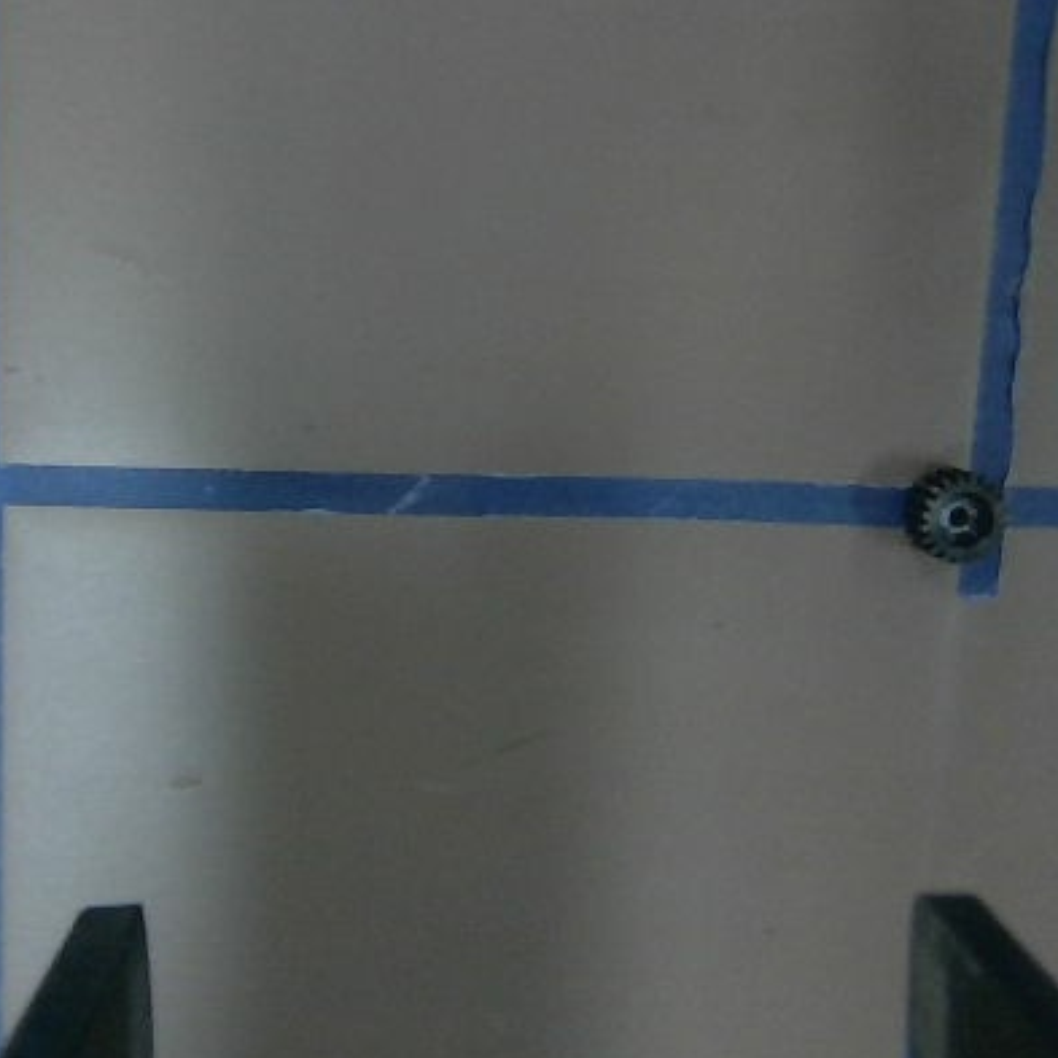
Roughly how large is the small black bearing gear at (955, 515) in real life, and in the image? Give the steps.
True span ≈ 2.2 cm
Edges: (955, 469), (955, 561)
Span in pixels = 561 - 469 = 92 px
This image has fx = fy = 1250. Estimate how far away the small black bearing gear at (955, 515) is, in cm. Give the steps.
Distance = focal length × true span / span in pixels = 1250 × 2.2 / 92 = 29.9 cm
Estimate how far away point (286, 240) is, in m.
0.294
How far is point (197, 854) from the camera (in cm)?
31.3
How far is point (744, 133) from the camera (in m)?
0.290
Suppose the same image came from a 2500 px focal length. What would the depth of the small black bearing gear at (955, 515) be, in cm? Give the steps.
Distance = focal length × true span / span in pixels = 2500 × 2.2 / 92 = 59.8 cm
